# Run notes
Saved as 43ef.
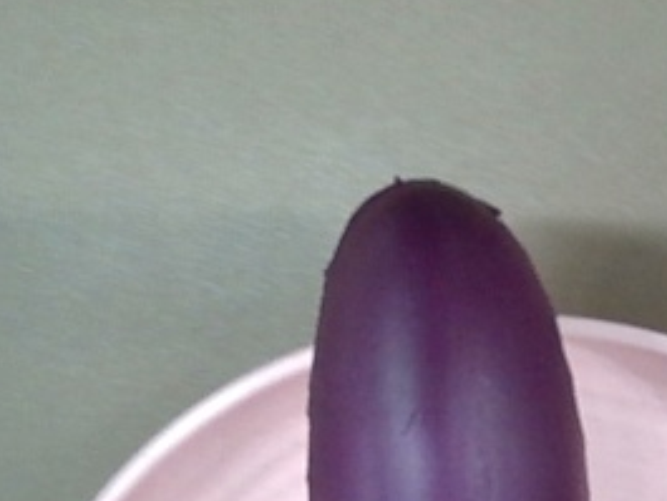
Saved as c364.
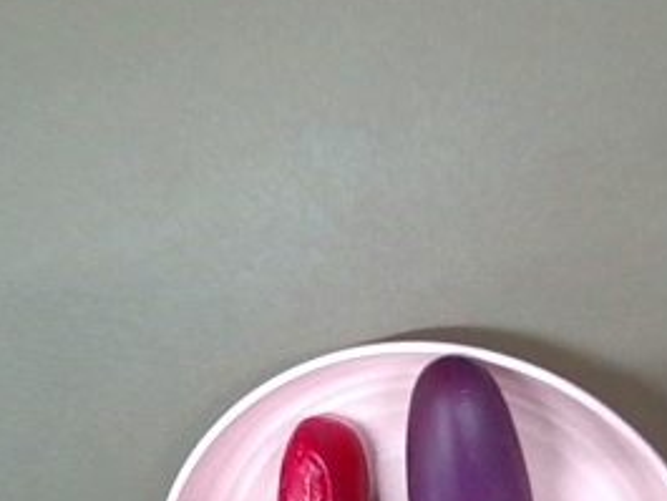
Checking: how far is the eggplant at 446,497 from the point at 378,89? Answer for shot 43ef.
~104mm
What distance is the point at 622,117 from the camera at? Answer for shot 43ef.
About 178mm from the camera.
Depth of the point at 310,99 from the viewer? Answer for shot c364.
About 338mm from the camera.
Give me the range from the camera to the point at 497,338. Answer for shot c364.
Roughly 325mm.
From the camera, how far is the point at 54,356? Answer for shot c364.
Approximately 377mm.
